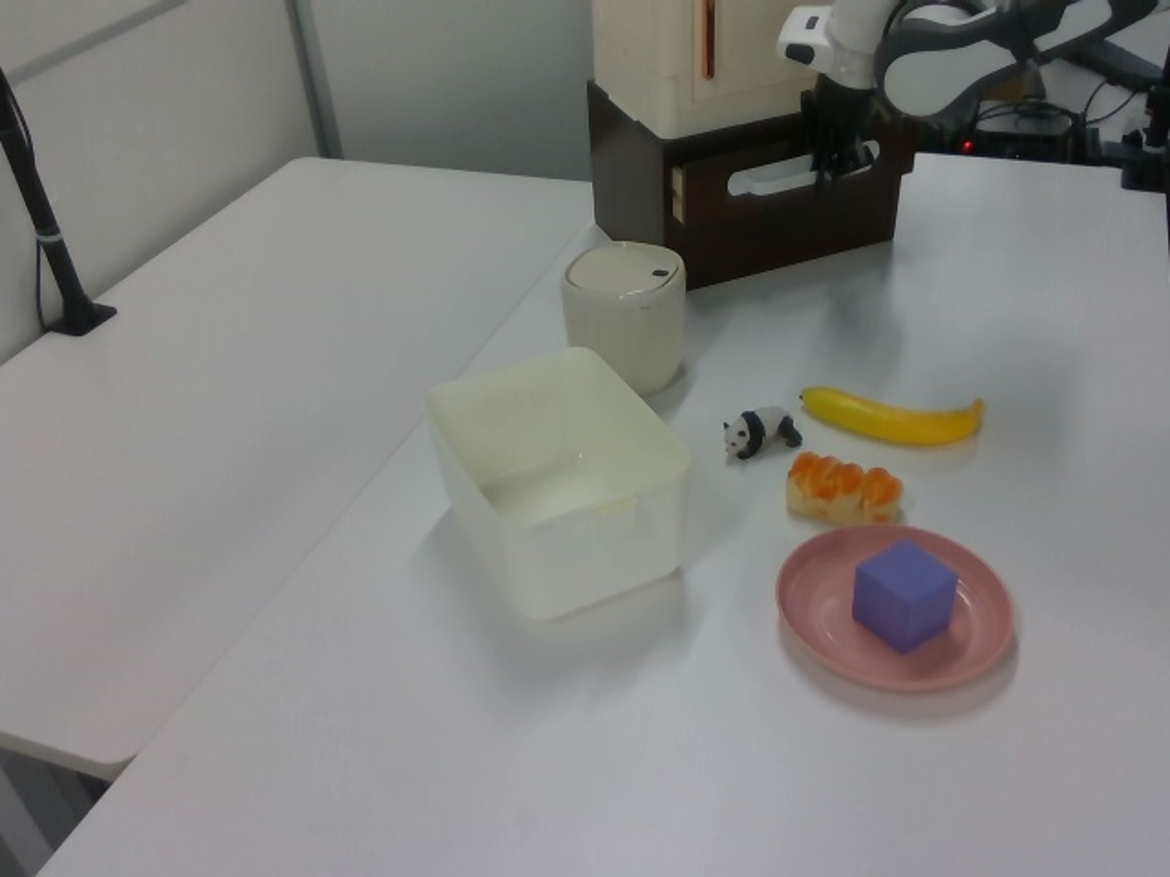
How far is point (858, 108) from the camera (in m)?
1.228
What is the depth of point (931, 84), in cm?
104.1
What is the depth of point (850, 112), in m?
1.233
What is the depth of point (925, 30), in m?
1.033
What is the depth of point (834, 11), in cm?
116.0
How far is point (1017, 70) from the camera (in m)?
1.007
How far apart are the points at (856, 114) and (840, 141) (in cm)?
5.5
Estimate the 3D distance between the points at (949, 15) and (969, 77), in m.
0.064
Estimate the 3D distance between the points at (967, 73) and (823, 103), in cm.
23.9
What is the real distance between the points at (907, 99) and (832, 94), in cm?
17.3
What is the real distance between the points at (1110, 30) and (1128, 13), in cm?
2.0
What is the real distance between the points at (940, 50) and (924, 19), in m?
0.044
